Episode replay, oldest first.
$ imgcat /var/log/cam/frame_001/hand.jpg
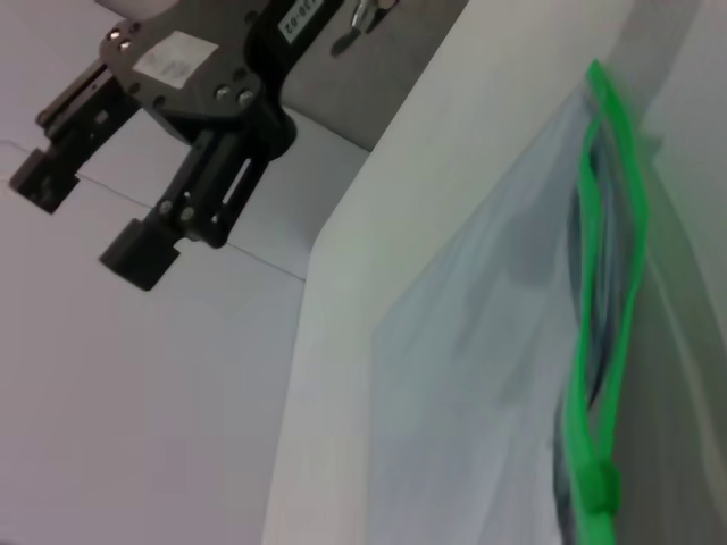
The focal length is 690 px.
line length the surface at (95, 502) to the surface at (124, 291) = 22.6 centimetres
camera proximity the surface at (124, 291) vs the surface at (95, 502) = The surface at (95, 502)
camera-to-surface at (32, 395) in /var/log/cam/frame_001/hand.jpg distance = 62.3 centimetres
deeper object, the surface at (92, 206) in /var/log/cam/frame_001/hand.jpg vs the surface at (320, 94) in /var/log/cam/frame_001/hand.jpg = The surface at (320, 94) in /var/log/cam/frame_001/hand.jpg
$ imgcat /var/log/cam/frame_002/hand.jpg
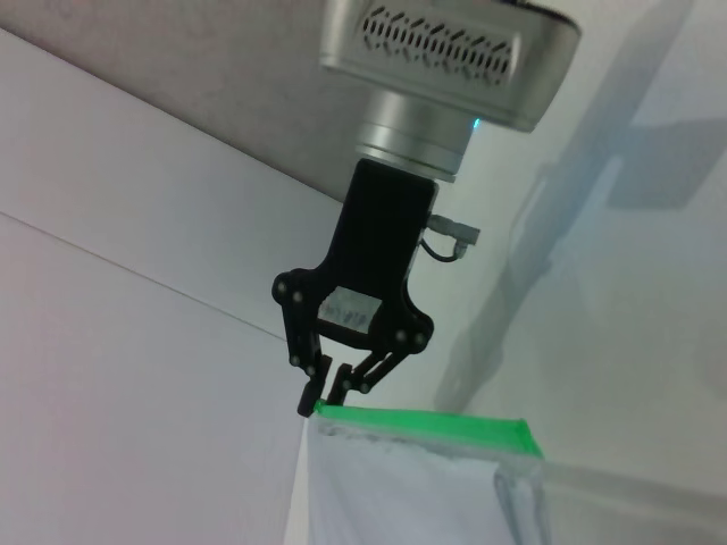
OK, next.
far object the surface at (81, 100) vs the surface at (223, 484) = The surface at (81, 100)
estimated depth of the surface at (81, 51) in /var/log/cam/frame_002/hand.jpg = 103.9 centimetres
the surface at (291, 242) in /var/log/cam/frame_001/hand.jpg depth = 90.9 centimetres
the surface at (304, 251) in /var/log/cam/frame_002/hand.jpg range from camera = 101.7 centimetres
